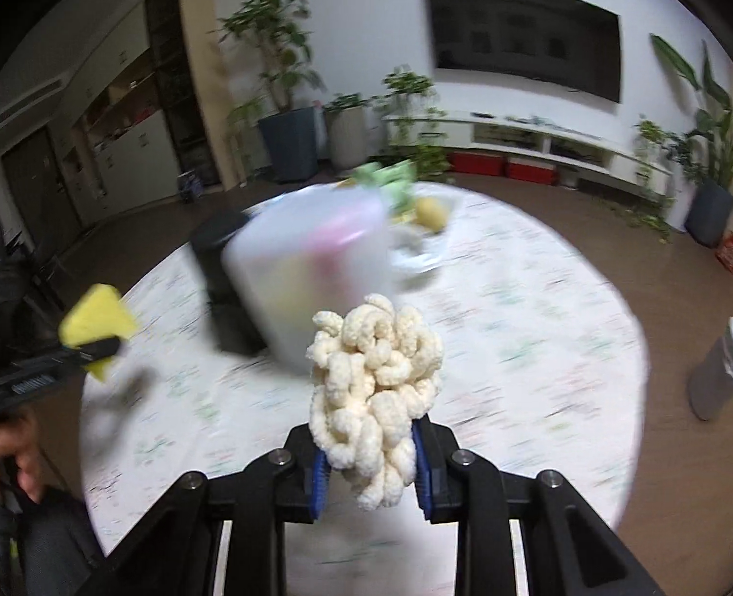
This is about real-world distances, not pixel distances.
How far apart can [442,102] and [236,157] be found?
65.01 inches

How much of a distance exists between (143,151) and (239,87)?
1.210m

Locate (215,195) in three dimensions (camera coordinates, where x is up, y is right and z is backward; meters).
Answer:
(0.897, -1.276, -2.208)

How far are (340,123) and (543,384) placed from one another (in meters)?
1.849

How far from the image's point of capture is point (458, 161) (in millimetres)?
1752

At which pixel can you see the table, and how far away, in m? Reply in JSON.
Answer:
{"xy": [515, 329], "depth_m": 0.250}

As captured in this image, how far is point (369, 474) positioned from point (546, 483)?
53mm

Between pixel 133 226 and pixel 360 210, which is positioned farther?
pixel 133 226

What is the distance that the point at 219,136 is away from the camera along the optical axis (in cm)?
197.4

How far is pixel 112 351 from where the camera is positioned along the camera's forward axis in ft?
0.573

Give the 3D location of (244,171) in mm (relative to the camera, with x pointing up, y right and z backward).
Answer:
(1086, -1024, -2228)

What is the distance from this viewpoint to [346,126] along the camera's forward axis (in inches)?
64.48

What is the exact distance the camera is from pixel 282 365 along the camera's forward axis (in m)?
0.251

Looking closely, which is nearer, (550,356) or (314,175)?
(550,356)

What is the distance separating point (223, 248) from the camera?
0.684 feet

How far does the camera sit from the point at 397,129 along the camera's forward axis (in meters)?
1.585

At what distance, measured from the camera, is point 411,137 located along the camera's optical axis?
1605mm
